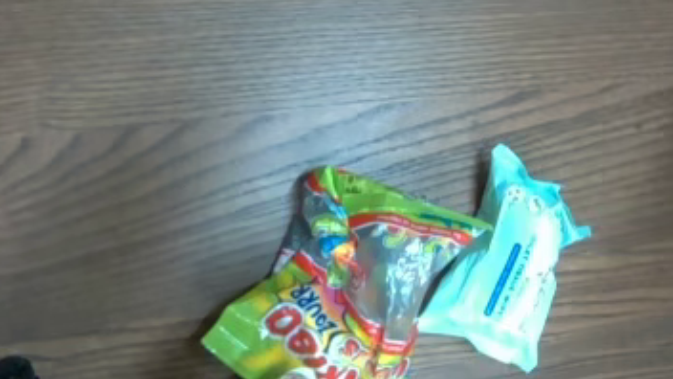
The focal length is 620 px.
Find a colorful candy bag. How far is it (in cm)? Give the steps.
Pixel: (325, 318)
Endpoints: (308, 366), (389, 189)
Apparent size = sqrt((389 - 308)^2 + (366 - 189)^2) = 195 px
Physical size ≈ 11.7 cm
Distance = focal length * physical size / apparent size = 620 * 11.7 / 195 = 37.2 cm
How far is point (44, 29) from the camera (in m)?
0.382
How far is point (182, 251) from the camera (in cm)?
39.2
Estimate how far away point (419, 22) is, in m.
0.428
